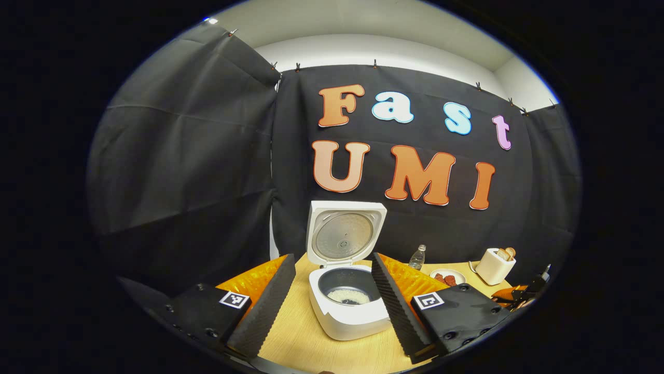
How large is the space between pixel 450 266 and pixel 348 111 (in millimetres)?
1158

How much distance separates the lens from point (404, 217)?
0.779m

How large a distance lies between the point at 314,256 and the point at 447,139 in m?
0.870

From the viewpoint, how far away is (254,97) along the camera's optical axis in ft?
2.464

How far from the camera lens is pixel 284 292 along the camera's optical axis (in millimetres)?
104

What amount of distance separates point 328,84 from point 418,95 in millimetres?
540

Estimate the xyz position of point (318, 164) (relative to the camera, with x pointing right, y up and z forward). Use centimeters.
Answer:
(-6.5, 15.5, 91.3)

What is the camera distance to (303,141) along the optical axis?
37.87 inches

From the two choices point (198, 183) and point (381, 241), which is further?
point (381, 241)

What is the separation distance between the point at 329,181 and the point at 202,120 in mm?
727

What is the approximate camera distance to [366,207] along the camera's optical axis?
0.470m

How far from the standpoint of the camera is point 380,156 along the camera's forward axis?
31.41 inches

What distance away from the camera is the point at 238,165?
0.724 metres

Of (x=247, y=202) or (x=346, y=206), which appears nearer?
(x=346, y=206)

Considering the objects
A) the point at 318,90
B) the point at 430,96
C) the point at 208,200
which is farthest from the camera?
the point at 318,90

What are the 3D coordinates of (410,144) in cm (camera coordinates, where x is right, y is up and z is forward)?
(40.1, 25.3, 74.1)

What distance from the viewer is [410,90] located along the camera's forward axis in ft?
2.263
